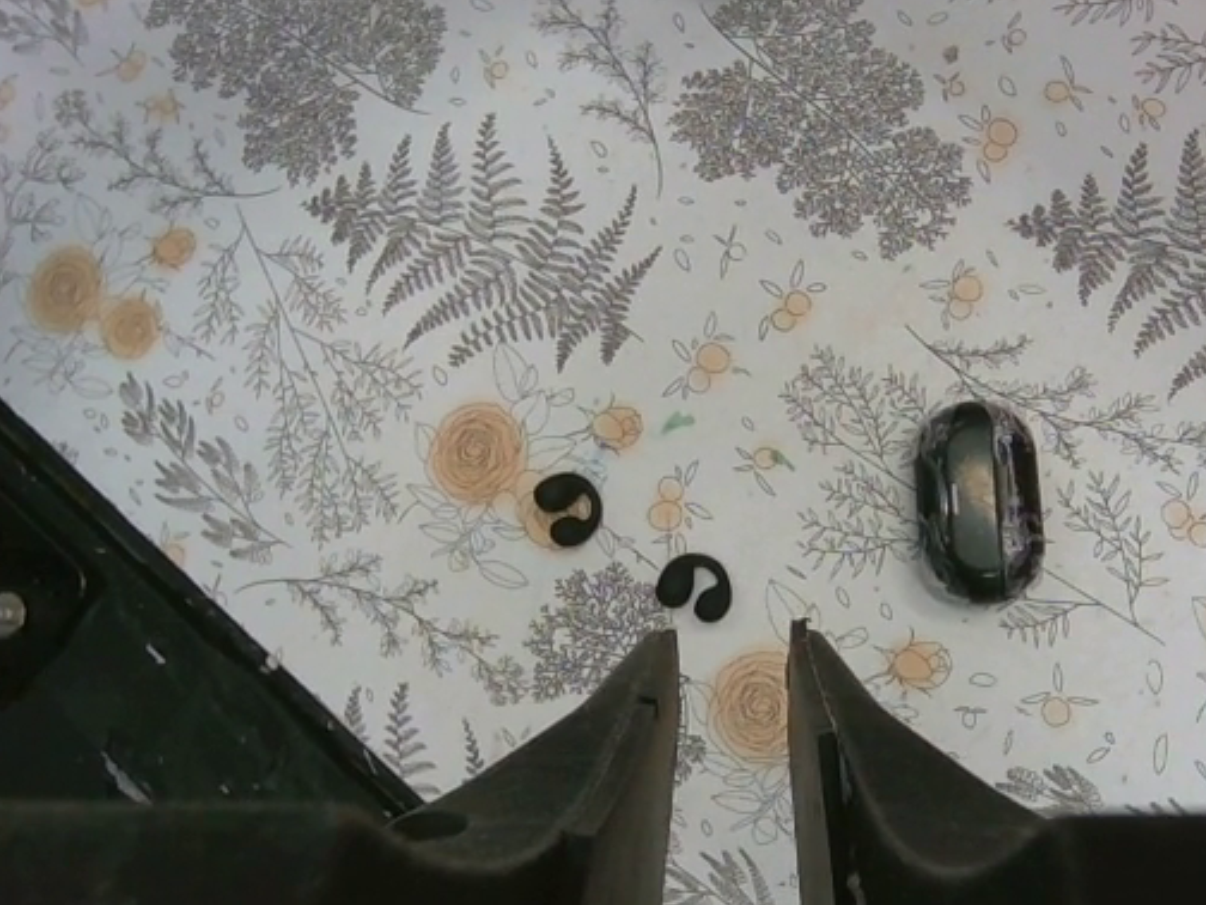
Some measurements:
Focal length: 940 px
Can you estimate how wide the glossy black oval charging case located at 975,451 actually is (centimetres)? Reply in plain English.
The glossy black oval charging case located at 975,451 measures 3.9 cm across.

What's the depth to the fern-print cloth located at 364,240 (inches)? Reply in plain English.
The distance between the lens and the fern-print cloth located at 364,240 is 15.1 in.

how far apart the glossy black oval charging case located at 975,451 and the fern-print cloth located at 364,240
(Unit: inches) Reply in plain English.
The glossy black oval charging case located at 975,451 and the fern-print cloth located at 364,240 sit about 10.3 in from each other.

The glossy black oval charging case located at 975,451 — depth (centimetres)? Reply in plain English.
From the viewpoint of this photo, the glossy black oval charging case located at 975,451 is 30.3 cm away.

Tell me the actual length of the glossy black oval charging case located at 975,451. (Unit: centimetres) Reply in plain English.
Judging from the image, the glossy black oval charging case located at 975,451 is about 6.5 cm long.

